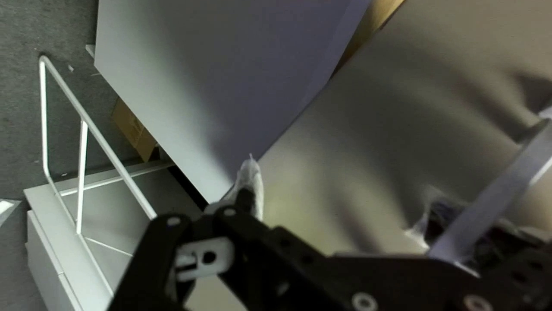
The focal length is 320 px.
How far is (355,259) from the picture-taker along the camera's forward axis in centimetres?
8.6

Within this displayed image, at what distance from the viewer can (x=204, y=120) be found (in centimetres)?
63.2

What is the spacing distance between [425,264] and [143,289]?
78 millimetres

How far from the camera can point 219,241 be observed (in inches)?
4.29

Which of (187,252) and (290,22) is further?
(290,22)

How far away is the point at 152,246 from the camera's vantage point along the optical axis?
0.310 ft

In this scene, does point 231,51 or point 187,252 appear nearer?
point 187,252

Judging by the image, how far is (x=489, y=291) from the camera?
0.236ft

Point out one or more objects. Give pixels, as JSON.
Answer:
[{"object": "handle", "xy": [496, 202]}, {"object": "white rail", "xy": [108, 147]}]

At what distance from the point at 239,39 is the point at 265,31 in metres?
0.058

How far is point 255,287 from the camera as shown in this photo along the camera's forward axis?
98 mm

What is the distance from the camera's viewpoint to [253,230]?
102 mm

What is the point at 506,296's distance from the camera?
2.79 inches

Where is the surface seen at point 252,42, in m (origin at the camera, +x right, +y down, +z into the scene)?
(-0.040, -0.174, 0.486)

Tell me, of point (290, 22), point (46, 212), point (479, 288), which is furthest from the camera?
point (46, 212)

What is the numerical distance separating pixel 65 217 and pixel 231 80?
4.483 ft

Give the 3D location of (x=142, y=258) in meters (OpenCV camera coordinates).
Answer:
(-0.038, 0.029, 0.089)

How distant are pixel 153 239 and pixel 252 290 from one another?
0.034m
